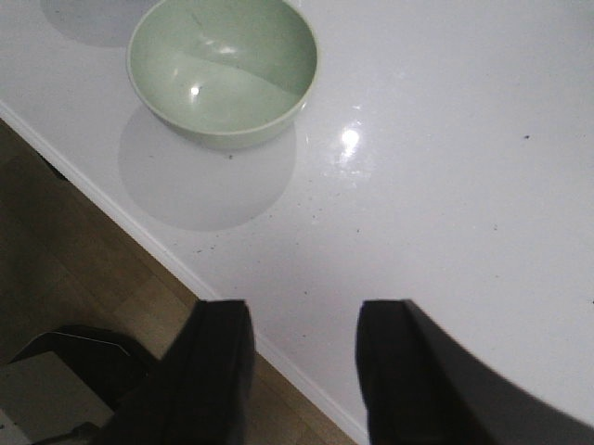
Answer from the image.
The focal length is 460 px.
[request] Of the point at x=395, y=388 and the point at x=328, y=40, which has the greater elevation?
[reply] point at x=395, y=388
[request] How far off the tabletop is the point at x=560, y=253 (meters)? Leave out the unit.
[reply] 0.000
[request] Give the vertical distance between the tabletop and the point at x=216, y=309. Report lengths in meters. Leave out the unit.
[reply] 0.208
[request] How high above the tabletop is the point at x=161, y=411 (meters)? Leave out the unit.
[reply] 0.229
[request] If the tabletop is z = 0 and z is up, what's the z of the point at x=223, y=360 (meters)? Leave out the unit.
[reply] 0.221
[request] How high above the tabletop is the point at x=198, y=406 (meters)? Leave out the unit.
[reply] 0.229
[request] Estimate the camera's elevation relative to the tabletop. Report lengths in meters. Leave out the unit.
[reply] 0.314
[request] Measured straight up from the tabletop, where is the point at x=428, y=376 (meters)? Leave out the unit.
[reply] 0.225
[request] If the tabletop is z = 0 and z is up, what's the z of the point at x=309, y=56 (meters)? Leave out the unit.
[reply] 0.058
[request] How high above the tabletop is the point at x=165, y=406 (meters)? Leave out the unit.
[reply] 0.228
